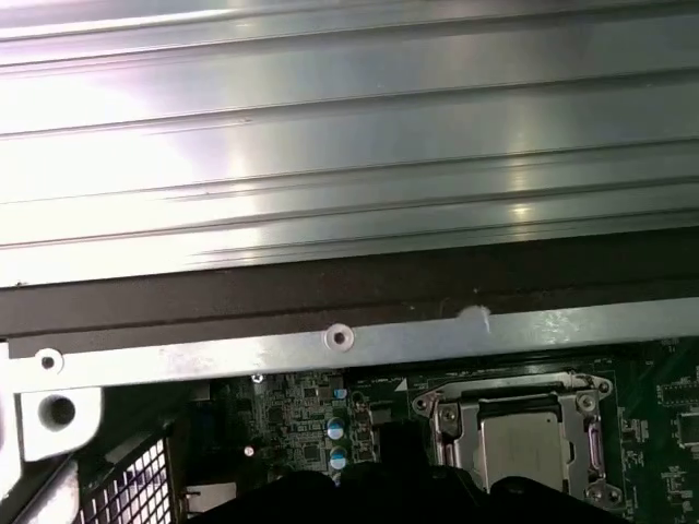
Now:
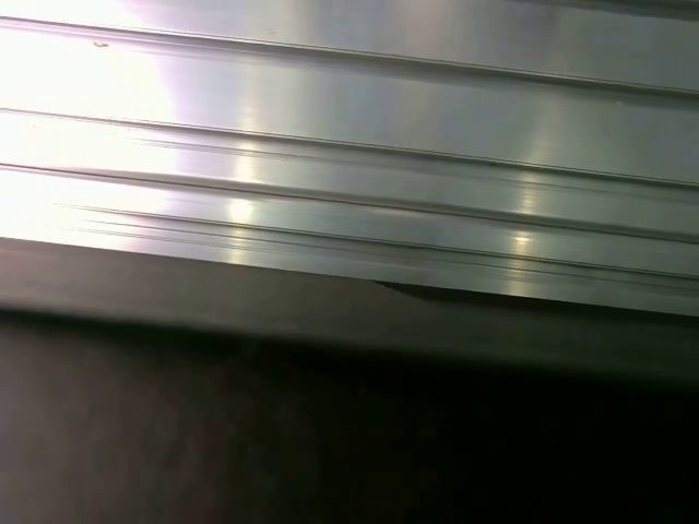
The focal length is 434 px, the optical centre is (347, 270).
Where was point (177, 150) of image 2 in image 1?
[322, 189]
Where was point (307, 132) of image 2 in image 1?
[422, 156]
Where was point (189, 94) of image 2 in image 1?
[327, 145]
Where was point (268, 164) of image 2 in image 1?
[393, 186]
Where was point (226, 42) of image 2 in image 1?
[349, 101]
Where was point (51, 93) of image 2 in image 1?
[221, 166]
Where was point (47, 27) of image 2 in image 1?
[211, 118]
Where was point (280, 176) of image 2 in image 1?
[403, 193]
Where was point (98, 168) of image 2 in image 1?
[262, 215]
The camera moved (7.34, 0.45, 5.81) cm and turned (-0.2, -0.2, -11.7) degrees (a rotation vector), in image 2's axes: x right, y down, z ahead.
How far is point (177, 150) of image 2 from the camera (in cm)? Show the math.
Same point in image 1: (322, 189)
Lens distortion: small
Corrected for the turn = (322, 189) rotated by (0.2, 0.2, 11.7) degrees = (341, 184)
Parallax in x = 341 − 177 = 164 px
Pixels from centre = 341 − 347 = -6 px
Depth = (focal length × move right − pixels from centre × move ahead) ÷ parallax = (434 × 7.34 − (-6) × 5.81) ÷ 164 = (3185.56 − (-34.86)) ÷ 164 = 3220.42 ÷ 164 = 19.6 cm
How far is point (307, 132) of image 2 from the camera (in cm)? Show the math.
Same point in image 1: (422, 156)
Lens distortion: small
Corrected for the turn = (422, 156) rotated by (0.2, 0.2, 11.7) degrees = (445, 172)
Parallax in x = 445 − 307 = 138 px
Pixels from centre = 445 − 347 = 98 px
Depth = (focal length × move right − pixels from centre × move ahead) ÷ parallax = (434 × 7.34 − 98 × 5.81) ÷ 138 = (3185.56 − 569.38) ÷ 138 = 2616.18 ÷ 138 = 19.0 cm
